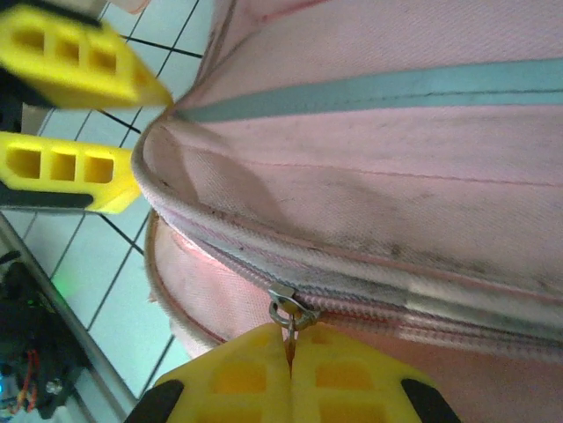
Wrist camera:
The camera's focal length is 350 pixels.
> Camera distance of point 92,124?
It's 43.7 centimetres away.
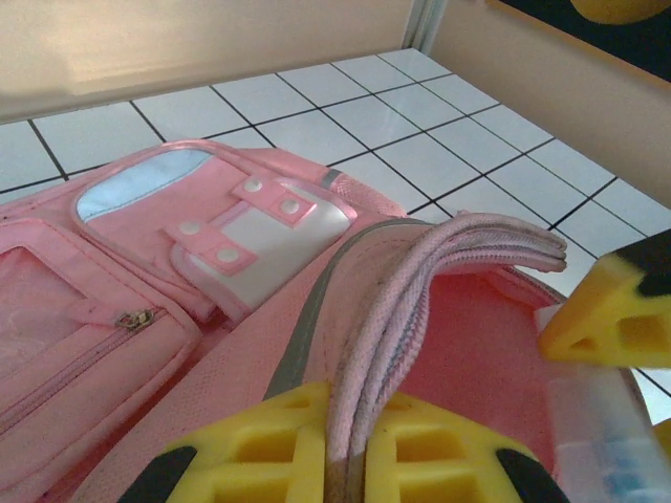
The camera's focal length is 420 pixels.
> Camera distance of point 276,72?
It's 57.4 centimetres away.
